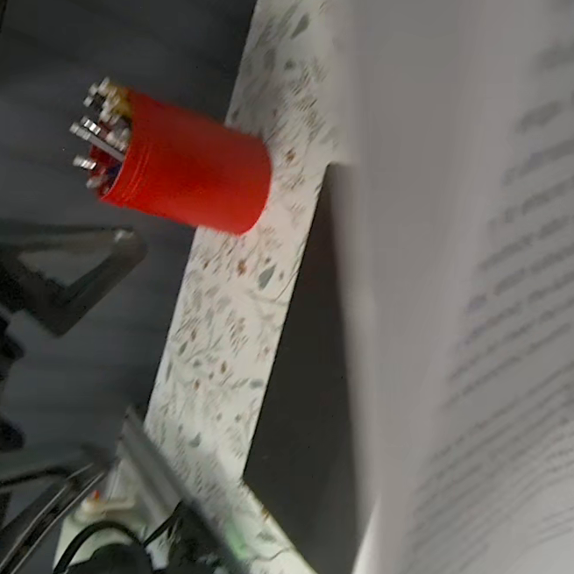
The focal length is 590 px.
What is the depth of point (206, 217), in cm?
60.8
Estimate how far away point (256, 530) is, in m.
0.563
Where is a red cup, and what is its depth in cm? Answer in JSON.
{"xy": [197, 166], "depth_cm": 57.1}
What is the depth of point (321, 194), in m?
0.558
